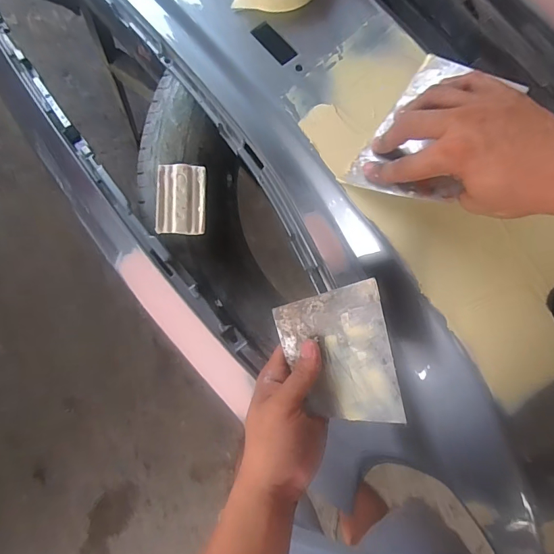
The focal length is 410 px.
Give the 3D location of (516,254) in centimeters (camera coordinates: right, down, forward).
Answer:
(21.5, -2.0, 36.1)

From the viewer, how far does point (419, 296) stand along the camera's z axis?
1.177ft

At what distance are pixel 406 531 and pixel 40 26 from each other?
1636 millimetres

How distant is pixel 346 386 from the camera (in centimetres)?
33.8

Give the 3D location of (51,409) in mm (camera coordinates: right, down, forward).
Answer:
(-684, 400, 1245)

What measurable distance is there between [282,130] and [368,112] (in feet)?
0.266

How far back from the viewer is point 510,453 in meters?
0.384

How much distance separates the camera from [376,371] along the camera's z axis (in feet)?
1.070

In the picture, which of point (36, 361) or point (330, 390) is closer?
point (330, 390)

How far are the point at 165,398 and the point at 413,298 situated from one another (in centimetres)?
113.0

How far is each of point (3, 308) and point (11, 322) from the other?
4.8 cm

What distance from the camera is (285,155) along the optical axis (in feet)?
1.252

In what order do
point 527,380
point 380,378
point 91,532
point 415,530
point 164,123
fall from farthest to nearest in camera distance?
point 91,532, point 415,530, point 164,123, point 527,380, point 380,378

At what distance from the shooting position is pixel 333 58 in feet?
1.265

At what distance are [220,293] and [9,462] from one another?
1.210 metres

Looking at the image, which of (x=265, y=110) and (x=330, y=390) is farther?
(x=265, y=110)

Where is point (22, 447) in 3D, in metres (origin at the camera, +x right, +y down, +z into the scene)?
(-0.759, 0.509, 1.230)

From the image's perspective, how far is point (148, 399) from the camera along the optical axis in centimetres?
127.2

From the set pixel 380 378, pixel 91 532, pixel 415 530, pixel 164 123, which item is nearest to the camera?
pixel 380 378

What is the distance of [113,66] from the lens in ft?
2.612

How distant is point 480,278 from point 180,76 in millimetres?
359

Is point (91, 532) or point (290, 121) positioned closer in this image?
point (290, 121)

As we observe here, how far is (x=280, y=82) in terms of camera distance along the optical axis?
1.255 feet
